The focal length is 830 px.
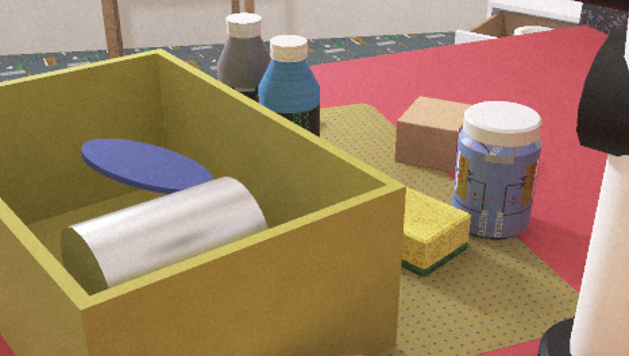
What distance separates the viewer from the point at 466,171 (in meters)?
0.639

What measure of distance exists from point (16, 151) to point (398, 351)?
0.331 m

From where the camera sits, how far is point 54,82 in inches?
25.29

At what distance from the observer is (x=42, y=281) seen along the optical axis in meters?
0.417

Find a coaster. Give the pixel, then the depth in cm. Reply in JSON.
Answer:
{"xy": [143, 165], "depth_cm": 56.5}

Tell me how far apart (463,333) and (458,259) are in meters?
0.092

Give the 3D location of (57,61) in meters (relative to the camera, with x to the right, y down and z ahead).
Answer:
(-0.854, -0.386, 2.822)

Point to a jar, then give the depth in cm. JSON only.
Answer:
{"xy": [497, 167], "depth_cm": 62.1}

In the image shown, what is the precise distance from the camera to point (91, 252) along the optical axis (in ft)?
1.518

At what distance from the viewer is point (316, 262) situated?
1.510ft

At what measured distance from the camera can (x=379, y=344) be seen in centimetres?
52.7

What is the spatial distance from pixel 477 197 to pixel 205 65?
2248 mm

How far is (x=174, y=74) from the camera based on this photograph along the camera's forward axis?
671 mm

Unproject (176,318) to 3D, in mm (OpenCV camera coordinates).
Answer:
(-69, 71, 413)

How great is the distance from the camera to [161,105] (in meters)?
0.706

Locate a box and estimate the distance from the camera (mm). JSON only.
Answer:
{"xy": [429, 134], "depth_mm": 753}
